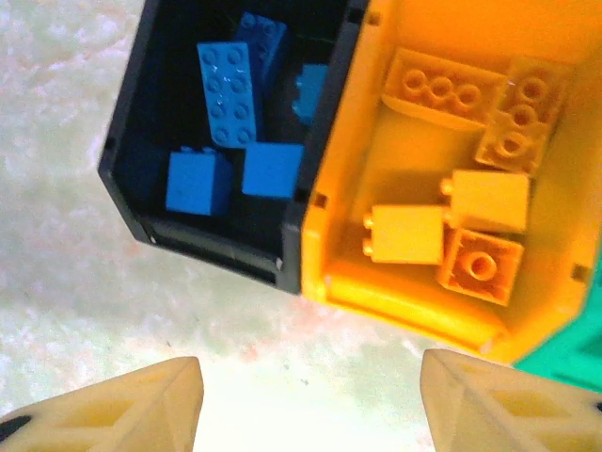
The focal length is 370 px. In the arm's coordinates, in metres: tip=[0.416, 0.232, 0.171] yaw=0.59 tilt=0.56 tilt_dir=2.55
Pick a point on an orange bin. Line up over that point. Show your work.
Orange bin: pixel (376, 282)
Going straight down, the gripper lands at: (357, 305)
Offset right in the image ≈ 0.012 m
Offset up in the image ≈ 0.012 m
Image right, in the arm's axes = (cos(yaw), sin(yaw)) = (cos(0.59), sin(0.59)) = (0.831, 0.556)
Image up, in the arm's axes = (-sin(yaw), cos(yaw)) = (-0.556, 0.831)
Move = offset right × image right + offset up × image up = 0.012 × (0.831, 0.556) + 0.012 × (-0.556, 0.831) = (0.003, 0.017) m
Goal = tip + move = (0.416, 0.232) + (0.003, 0.017) = (0.419, 0.249) m
Distance to move = √(0.003² + 0.017²) = 0.017 m
Already lined up (within 0.02 m)? 0.017 < 0.02, so yes
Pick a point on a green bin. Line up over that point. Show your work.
Green bin: pixel (564, 362)
Going straight down, the gripper lands at: (357, 305)
Offset right in the image ≈ 0.101 m
Offset up in the image ≈ -0.027 m
Image right, in the arm's axes = (cos(yaw), sin(yaw)) = (cos(0.59), sin(0.59)) = (0.831, 0.556)
Image up, in the arm's axes = (-sin(yaw), cos(yaw)) = (-0.556, 0.831)
Move = offset right × image right + offset up × image up = 0.101 × (0.831, 0.556) + (-0.027) × (-0.556, 0.831) = (0.099, 0.034) m
Goal = tip + move = (0.416, 0.232) + (0.099, 0.034) = (0.515, 0.266) m
Distance to move = √(0.099² + 0.034²) = 0.105 m
Already lined up (within 0.02 m)? 0.105 ≥ 0.02, so no
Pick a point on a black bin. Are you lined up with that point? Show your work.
Black bin: pixel (142, 202)
Going straight down, the gripper lands at: (357, 305)
Offset right in the image ≈ -0.130 m
Offset up in the image ≈ 0.064 m
Image right, in the arm's axes = (cos(yaw), sin(yaw)) = (cos(0.59), sin(0.59)) = (0.831, 0.556)
Image up, in the arm's axes = (-sin(yaw), cos(yaw)) = (-0.556, 0.831)
Move = offset right × image right + offset up × image up = -0.130 × (0.831, 0.556) + 0.064 × (-0.556, 0.831) = (-0.144, -0.019) m
Goal = tip + move = (0.416, 0.232) + (-0.144, -0.019) = (0.272, 0.213) m
Distance to move = √((-0.144)² + (-0.019)²) = 0.145 m
Lined up (within 0.02 m)? 0.145 ≥ 0.02, so no
